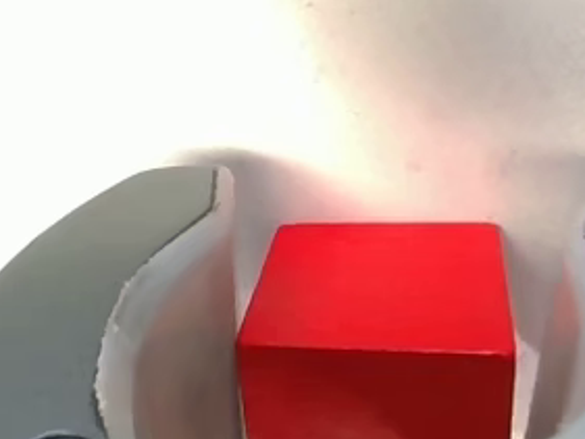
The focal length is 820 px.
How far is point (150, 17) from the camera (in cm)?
14.2
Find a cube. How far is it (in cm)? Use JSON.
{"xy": [377, 348], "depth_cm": 11.6}
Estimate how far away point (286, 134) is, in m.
0.147
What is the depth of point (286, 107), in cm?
14.5
